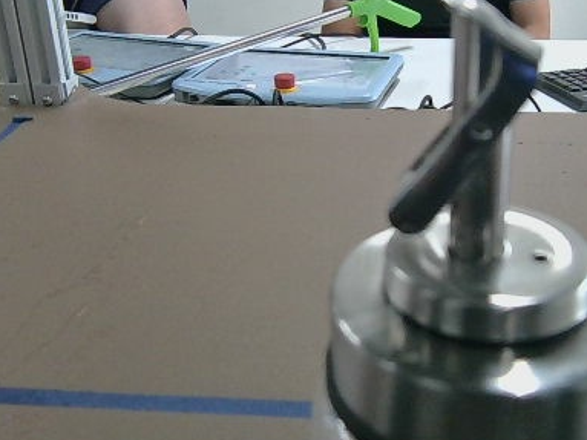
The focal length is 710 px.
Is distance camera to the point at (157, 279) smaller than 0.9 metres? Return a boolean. true
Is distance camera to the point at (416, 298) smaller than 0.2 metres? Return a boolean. true
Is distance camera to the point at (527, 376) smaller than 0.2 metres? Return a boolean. true
